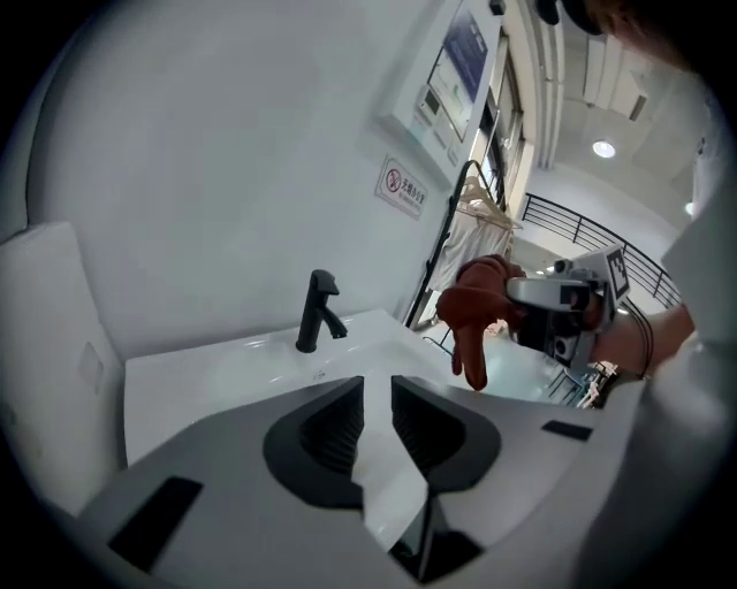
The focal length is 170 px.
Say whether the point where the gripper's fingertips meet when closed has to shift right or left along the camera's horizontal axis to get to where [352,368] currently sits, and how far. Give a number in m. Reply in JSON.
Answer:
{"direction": "left", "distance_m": 0.051}

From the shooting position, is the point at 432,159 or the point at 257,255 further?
the point at 432,159

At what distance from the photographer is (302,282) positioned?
38.9 centimetres

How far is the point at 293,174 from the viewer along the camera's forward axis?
0.869ft

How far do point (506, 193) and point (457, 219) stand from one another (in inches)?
105.67

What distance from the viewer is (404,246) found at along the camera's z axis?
24.01 inches

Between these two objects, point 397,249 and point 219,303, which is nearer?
point 219,303

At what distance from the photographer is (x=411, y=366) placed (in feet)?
1.538

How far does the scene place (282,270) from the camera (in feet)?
1.125

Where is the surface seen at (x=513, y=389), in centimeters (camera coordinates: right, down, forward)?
(182.9, 123.9, 168.4)

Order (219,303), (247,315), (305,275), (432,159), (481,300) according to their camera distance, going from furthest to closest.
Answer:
(432,159), (305,275), (247,315), (219,303), (481,300)

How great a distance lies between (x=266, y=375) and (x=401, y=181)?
59.3 cm

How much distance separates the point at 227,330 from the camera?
0.981ft

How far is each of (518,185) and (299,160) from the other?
4371mm

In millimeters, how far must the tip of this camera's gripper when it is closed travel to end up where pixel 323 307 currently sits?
225

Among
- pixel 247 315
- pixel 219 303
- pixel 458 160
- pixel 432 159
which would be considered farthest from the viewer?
pixel 458 160

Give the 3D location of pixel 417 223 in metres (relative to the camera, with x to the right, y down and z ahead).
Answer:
(0.172, -0.261, 0.604)

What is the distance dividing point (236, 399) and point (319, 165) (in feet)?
1.477

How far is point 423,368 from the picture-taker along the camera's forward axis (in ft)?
1.516

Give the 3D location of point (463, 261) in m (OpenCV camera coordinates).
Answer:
(0.558, -0.194, 0.961)

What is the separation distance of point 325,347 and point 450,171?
0.714 metres

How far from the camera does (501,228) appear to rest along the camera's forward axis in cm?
78.2

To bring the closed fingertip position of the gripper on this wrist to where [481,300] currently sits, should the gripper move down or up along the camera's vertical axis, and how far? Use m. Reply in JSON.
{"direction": "up", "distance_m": 0.046}

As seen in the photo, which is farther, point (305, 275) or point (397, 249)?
point (397, 249)

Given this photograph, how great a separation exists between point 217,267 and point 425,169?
2.110 ft

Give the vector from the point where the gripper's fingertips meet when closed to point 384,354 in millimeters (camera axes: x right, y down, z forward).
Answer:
(28, 118, 356)

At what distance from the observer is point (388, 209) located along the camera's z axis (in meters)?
0.480
